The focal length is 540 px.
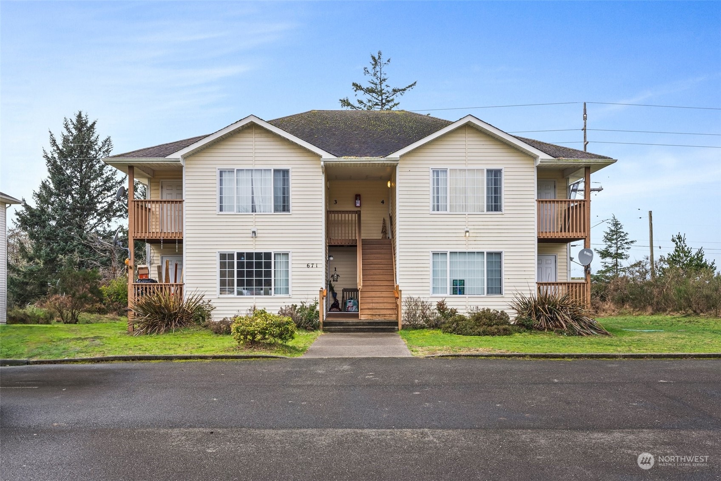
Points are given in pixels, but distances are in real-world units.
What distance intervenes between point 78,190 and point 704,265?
41.3m

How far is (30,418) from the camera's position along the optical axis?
716 centimetres

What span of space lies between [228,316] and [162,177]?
6048 millimetres

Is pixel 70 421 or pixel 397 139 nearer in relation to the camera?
pixel 70 421

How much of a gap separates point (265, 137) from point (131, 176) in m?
4.65

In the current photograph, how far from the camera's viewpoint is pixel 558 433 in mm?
6414

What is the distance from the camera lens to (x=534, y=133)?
35.6m

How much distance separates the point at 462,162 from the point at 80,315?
16135mm

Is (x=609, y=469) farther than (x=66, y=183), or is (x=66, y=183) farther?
(x=66, y=183)

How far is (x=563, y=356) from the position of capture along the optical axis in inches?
468

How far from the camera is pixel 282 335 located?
12680 mm

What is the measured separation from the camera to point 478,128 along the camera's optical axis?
59.5ft

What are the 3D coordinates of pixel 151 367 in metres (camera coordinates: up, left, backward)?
(-2.56, 4.20, -10.82)

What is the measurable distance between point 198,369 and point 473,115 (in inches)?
479

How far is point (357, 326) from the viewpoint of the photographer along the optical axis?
666 inches

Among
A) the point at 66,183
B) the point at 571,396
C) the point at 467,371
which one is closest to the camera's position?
the point at 571,396

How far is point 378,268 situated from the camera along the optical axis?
19.3m

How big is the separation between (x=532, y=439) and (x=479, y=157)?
13209 mm

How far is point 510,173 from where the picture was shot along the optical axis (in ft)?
59.7

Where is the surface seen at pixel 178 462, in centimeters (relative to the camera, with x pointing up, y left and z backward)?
(-227, 187, -550)

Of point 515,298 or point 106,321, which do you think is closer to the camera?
point 515,298

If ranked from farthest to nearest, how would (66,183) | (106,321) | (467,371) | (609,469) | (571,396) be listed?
(66,183) → (106,321) → (467,371) → (571,396) → (609,469)

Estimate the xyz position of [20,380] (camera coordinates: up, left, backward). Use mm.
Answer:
(-2575, 6268, -9906)
